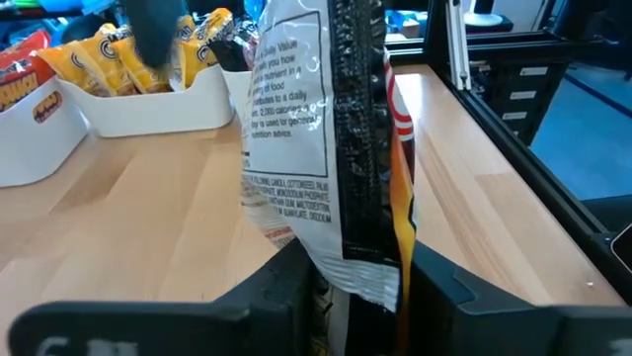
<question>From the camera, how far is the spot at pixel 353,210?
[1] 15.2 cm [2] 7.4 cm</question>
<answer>[2] 7.4 cm</answer>
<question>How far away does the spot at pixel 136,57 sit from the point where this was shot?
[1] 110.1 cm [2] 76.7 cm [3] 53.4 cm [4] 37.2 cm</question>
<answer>[4] 37.2 cm</answer>
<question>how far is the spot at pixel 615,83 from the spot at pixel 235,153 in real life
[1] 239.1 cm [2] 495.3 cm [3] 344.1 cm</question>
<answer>[3] 344.1 cm</answer>
